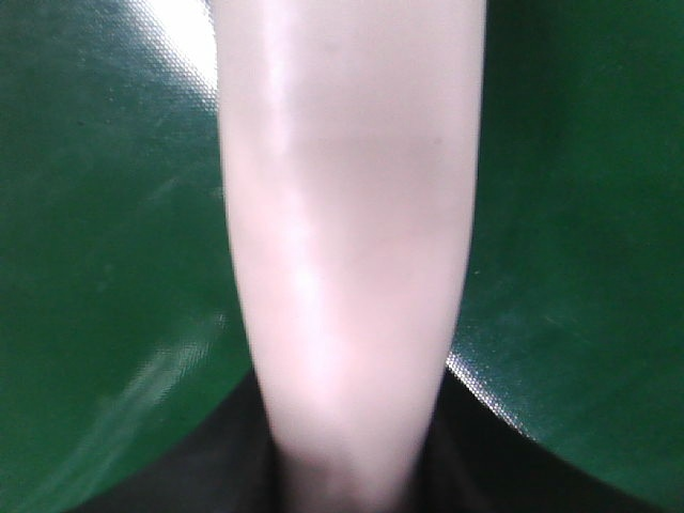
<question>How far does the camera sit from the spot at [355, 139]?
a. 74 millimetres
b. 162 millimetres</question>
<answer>a</answer>
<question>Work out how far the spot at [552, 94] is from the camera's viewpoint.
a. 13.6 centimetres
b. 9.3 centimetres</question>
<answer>a</answer>
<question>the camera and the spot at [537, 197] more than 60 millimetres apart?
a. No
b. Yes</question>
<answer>b</answer>
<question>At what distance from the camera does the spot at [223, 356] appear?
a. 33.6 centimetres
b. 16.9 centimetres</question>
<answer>b</answer>
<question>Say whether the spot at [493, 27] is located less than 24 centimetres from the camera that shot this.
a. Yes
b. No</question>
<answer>a</answer>
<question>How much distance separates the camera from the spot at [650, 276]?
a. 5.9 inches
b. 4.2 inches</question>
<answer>a</answer>
